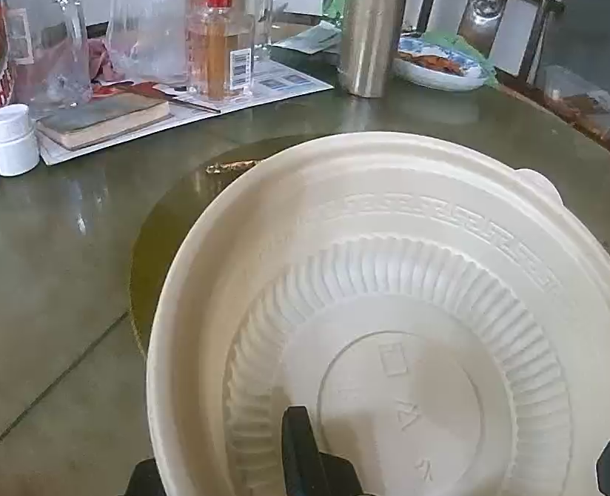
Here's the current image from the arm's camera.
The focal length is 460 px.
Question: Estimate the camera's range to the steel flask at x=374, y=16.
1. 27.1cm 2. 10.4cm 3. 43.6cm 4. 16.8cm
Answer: 3.

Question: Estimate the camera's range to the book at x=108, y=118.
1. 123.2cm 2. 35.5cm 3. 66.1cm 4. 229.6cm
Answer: 2.

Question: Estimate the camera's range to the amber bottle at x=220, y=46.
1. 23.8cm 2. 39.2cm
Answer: 2.

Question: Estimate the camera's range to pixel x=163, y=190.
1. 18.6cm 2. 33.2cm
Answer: 2.

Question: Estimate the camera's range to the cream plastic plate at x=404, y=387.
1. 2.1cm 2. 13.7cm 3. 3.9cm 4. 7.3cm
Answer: 2.

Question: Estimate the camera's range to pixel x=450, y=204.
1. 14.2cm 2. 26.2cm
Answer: 1.

